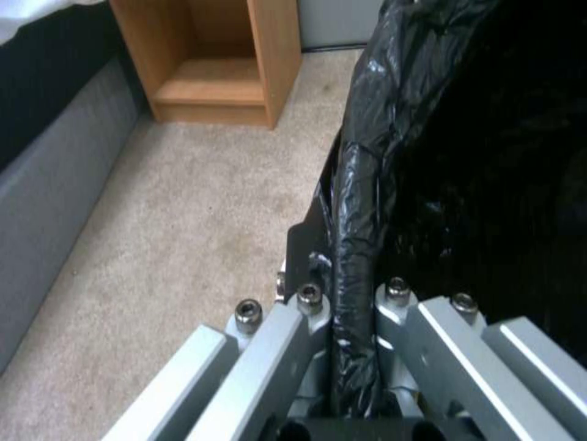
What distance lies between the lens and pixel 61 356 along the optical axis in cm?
53.4

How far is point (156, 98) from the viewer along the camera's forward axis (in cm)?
88.8

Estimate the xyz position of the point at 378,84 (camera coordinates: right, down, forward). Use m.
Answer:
(0.033, -0.041, 0.117)

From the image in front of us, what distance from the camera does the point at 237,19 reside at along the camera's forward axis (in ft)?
3.295

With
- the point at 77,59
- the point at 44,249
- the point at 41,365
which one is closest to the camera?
the point at 41,365

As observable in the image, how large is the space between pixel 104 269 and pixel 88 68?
0.370 metres

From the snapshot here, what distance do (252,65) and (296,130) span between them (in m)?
0.236

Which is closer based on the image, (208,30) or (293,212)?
(293,212)

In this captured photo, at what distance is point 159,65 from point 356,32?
0.642 metres

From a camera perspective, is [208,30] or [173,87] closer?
[173,87]

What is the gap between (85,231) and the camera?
0.707m

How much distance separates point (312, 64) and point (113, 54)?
592mm

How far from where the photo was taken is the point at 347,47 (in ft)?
3.395

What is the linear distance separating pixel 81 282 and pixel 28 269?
3.47 inches

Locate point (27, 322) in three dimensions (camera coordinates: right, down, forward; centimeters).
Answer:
(-51.8, 14.4, 57.1)

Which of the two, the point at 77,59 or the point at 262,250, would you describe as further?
the point at 77,59

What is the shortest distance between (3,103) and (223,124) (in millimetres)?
474

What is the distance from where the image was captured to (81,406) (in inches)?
18.86

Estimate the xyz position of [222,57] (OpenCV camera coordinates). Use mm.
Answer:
(-231, -405, 968)

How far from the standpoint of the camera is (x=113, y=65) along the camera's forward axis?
81.5 centimetres

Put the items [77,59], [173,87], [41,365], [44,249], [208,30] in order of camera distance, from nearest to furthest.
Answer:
[41,365] < [44,249] < [77,59] < [173,87] < [208,30]

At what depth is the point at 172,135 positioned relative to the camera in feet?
2.897

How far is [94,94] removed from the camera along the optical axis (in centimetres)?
74.4
